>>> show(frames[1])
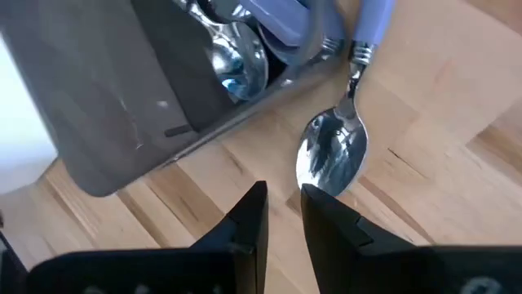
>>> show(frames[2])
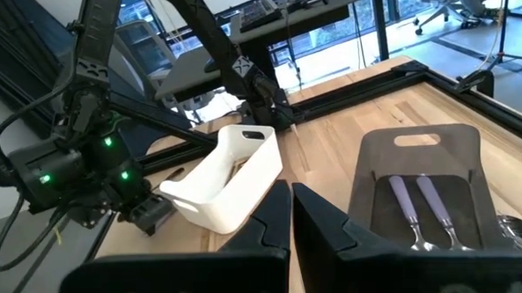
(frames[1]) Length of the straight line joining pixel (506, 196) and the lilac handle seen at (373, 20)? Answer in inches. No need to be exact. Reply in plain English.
4 in or so.
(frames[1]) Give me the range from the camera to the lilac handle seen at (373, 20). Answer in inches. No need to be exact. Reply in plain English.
Approximately 4 in.
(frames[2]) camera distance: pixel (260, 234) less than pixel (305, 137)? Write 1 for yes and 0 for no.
1
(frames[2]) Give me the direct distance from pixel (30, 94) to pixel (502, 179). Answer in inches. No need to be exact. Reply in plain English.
roughly 119 in
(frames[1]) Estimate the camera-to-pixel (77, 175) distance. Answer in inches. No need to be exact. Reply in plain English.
The depth is 5 in.
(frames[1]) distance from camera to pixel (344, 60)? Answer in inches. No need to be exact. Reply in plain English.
Close to 5 in.
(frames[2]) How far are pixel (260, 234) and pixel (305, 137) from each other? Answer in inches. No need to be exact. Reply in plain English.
~22 in
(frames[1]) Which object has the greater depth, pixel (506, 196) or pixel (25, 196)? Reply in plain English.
Pixel (25, 196) lies farther out.
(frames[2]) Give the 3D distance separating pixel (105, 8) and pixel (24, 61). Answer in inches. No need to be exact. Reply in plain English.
107 in
